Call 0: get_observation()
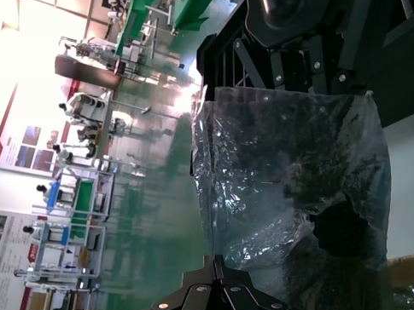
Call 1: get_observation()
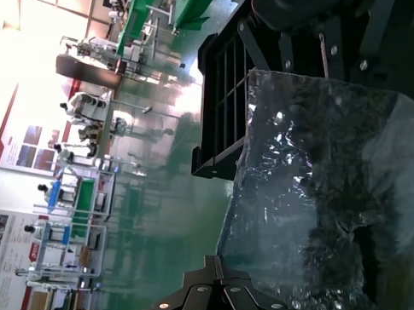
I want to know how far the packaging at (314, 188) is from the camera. Approximately 0.6 ft
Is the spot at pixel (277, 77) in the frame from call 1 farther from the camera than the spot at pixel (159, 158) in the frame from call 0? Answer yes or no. No
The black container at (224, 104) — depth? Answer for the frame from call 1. Approximately 2.2 ft
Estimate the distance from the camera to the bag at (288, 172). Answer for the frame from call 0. Approximately 0.7 ft
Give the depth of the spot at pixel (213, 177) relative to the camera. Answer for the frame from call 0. Approximately 0.6 ft
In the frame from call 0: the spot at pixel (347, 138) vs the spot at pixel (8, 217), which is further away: The spot at pixel (8, 217)
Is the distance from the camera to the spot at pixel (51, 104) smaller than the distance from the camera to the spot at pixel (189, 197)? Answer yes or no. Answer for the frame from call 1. No
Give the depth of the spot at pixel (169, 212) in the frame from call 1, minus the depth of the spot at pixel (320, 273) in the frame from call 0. 11.1 ft
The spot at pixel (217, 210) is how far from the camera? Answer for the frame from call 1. Approximately 8.6 ft
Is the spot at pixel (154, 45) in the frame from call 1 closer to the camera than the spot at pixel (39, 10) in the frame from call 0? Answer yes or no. Yes
